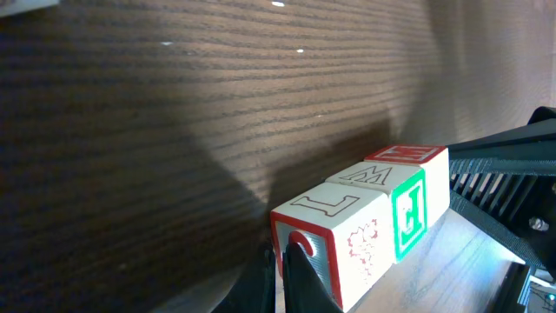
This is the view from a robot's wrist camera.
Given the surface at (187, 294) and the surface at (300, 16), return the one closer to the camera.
surface at (187, 294)

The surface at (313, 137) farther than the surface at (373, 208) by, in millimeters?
24

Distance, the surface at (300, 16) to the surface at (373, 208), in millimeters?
77

